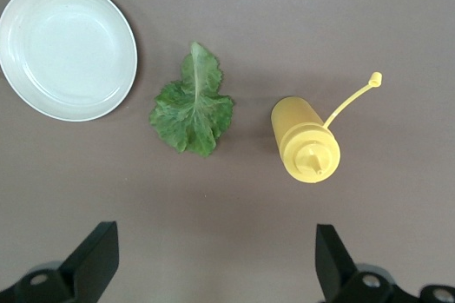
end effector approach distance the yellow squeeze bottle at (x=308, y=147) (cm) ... 18.4
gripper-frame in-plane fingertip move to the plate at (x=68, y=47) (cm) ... left: 24.1, up: 11.3
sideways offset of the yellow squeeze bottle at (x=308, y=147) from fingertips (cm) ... right: 8.1
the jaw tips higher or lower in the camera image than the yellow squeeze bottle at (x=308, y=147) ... lower
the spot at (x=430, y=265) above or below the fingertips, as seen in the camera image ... below
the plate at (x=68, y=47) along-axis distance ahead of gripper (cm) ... 34.2
